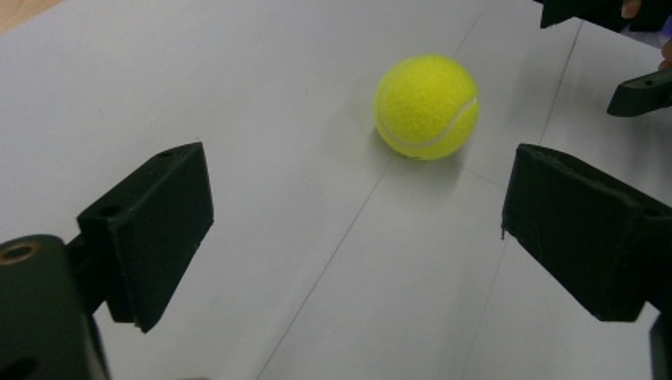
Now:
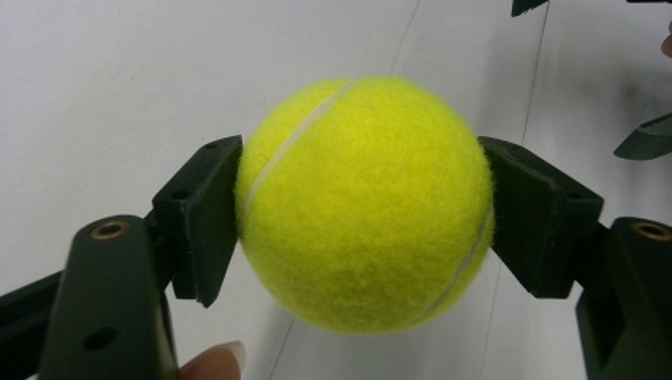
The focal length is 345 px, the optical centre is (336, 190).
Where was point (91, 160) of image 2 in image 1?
[228, 93]
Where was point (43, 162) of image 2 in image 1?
[198, 89]
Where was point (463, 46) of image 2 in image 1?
[501, 63]
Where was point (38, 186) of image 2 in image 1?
[194, 102]
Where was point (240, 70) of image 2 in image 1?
[334, 55]
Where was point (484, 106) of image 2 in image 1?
[513, 105]
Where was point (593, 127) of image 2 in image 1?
[602, 132]
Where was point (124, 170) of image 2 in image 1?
[249, 102]
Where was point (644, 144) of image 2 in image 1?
[620, 102]
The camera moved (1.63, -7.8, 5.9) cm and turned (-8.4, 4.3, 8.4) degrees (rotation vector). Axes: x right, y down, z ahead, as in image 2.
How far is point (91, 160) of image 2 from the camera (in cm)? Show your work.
In image 1: (228, 93)
Lens distortion: small
Corrected for the turn = (228, 93) rotated by (8.4, -4.3, -8.4) degrees = (174, 53)
Disparity in y = 53 − 160 = -107 px
Pixels from centre = 53 − 190 = -137 px
Depth = (focal length × move down − pixels from centre × move ahead) ÷ disparity = (345 × (-7.8) − (-137) × 5.9) ÷ (-107) = (-2691 − (-808.3)) ÷ (-107) = -1882.7 ÷ (-107) = 17.6 cm
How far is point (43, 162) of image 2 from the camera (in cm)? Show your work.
In image 1: (198, 89)
Lens distortion: small
Corrected for the turn = (198, 89) rotated by (8.4, -4.3, -8.4) degrees = (140, 52)
Disparity in y = 52 − 162 = -110 px
Pixels from centre = 52 − 190 = -138 px
Depth = (focal length × move down − pixels from centre × move ahead) ÷ disparity = (345 × (-7.8) − (-138) × 5.9) ÷ (-110) = (-2691 − (-814.2)) ÷ (-110) = -1876.8 ÷ (-110) = 17.1 cm
